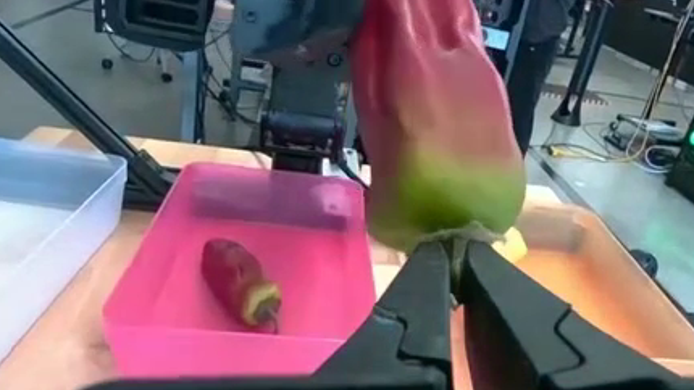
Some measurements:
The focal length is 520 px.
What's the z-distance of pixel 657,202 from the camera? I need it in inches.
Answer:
112.8 in
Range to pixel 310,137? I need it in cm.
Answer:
54.9 cm
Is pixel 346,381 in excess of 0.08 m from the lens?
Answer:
no
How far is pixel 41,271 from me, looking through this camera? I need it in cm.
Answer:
41.9 cm
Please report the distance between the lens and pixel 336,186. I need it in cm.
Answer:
57.9 cm
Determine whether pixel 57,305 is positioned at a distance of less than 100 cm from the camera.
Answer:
yes
